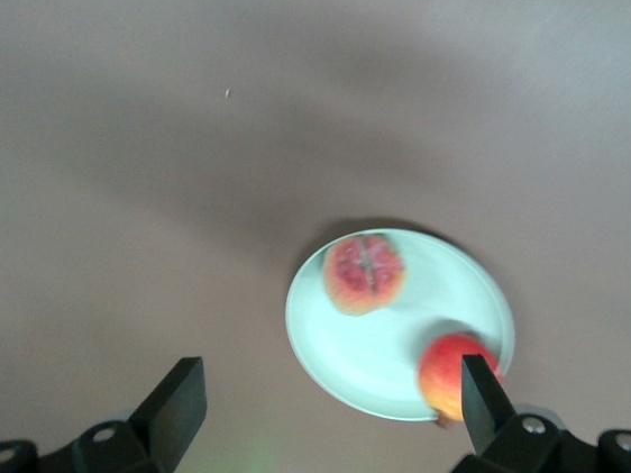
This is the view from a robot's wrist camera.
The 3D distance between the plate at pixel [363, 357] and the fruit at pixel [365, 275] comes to 141 millimeters.
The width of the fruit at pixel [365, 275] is 72 millimeters.
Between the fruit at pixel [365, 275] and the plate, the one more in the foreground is the fruit.
